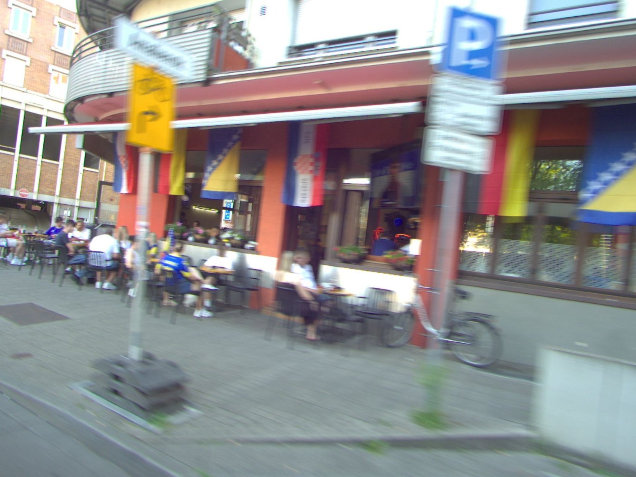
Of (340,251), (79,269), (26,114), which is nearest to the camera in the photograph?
(340,251)

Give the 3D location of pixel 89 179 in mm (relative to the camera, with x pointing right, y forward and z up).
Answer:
(-17632, 29993, 4356)

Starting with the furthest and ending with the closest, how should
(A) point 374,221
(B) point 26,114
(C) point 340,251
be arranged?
(B) point 26,114
(A) point 374,221
(C) point 340,251

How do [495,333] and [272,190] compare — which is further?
[272,190]

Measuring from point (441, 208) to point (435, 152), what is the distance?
2800 mm

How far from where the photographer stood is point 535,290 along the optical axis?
19.2 feet

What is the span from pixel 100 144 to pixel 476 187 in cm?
1106

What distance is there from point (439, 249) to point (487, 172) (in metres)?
2.66

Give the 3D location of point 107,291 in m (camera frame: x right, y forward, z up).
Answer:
(-4.41, 8.07, -1.06)

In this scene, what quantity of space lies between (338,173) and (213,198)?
2706 mm

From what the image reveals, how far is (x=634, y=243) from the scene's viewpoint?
17.8 feet

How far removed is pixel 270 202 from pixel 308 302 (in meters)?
2.92

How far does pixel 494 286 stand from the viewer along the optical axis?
592cm

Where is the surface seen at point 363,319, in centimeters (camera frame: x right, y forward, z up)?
(65, 558, -112)

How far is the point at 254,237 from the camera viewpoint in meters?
8.37

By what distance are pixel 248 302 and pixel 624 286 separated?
6191 mm

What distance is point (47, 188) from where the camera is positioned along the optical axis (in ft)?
92.9

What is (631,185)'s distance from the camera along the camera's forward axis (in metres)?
5.06

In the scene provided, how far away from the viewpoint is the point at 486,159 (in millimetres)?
3557

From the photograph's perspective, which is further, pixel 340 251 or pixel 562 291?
pixel 340 251

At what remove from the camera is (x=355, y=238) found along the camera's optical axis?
7.36m

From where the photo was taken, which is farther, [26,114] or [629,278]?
[26,114]

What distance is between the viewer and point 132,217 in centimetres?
983
